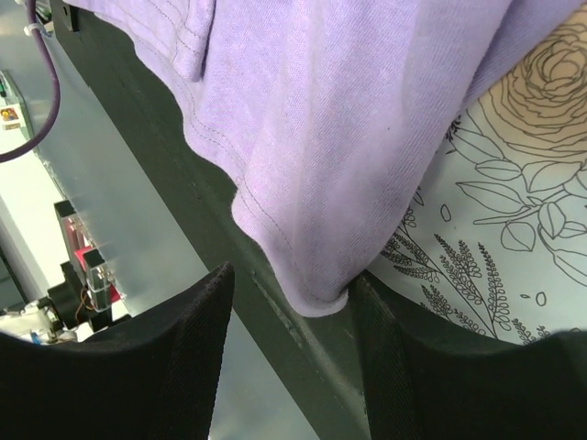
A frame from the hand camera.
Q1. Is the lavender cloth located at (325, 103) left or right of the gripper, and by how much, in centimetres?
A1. right by 1.1 cm

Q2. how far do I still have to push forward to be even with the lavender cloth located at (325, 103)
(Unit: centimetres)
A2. 1.7 cm

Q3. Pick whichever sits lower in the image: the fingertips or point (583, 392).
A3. point (583, 392)

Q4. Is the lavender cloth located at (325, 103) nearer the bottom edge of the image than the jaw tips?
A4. no

